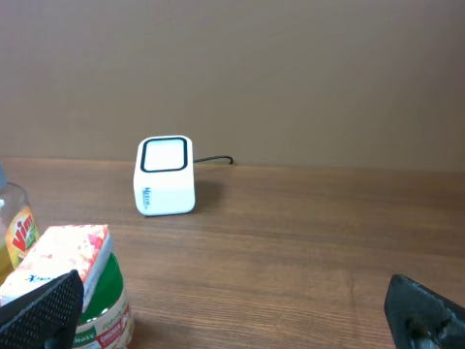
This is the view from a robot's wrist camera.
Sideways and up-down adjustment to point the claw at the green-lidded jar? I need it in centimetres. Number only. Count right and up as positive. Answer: (-10.2, -14.1)
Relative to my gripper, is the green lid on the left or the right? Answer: left
